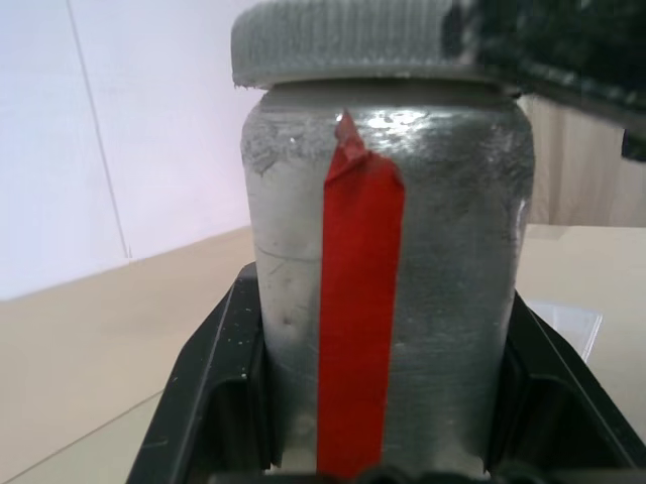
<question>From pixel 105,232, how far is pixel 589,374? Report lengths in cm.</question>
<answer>74.6</answer>
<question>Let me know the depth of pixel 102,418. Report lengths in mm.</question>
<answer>276</answer>
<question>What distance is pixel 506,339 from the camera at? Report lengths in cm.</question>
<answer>6.7</answer>
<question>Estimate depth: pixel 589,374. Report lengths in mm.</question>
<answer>61</answer>
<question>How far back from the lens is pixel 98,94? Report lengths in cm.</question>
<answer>64.9</answer>
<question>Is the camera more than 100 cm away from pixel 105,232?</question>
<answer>No</answer>
